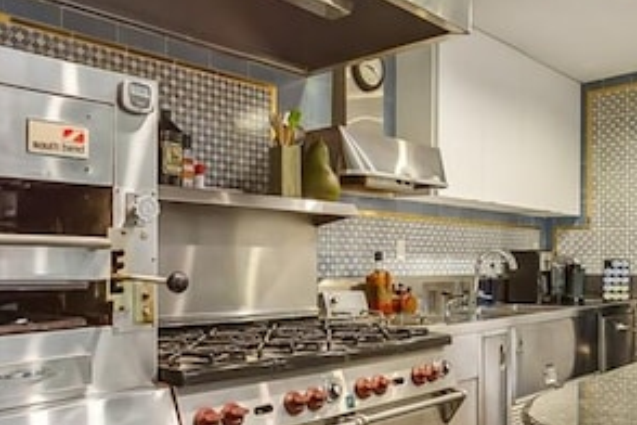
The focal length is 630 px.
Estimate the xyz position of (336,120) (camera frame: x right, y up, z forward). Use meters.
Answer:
(0.09, 0.42, 2.95)

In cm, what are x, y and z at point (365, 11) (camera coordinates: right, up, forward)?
(17, 68, 223)

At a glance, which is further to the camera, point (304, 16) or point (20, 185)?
point (304, 16)

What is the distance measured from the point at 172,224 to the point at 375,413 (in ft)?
3.34

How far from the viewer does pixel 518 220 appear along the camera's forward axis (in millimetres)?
4505

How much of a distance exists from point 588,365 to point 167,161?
9.48 ft

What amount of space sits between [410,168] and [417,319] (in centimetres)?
71

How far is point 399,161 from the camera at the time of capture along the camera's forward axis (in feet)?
9.28

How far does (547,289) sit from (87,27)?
3182mm

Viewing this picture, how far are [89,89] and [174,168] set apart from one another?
0.69 m

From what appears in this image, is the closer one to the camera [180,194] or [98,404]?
[98,404]

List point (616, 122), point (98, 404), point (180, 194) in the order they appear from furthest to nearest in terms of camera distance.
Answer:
1. point (616, 122)
2. point (180, 194)
3. point (98, 404)

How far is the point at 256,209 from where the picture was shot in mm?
2558

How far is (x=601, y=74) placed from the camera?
176 inches

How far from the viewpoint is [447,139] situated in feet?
10.7

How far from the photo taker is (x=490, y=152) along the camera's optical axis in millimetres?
3594

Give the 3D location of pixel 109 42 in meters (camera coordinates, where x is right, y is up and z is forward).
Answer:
(-0.72, 0.58, 2.26)

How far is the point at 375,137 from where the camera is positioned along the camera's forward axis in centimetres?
280

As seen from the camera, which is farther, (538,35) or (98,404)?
(538,35)

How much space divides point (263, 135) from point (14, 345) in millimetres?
1555

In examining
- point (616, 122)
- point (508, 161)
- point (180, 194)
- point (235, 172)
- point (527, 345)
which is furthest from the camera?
point (616, 122)

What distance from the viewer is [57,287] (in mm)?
1540

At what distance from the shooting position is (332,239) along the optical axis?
3051mm
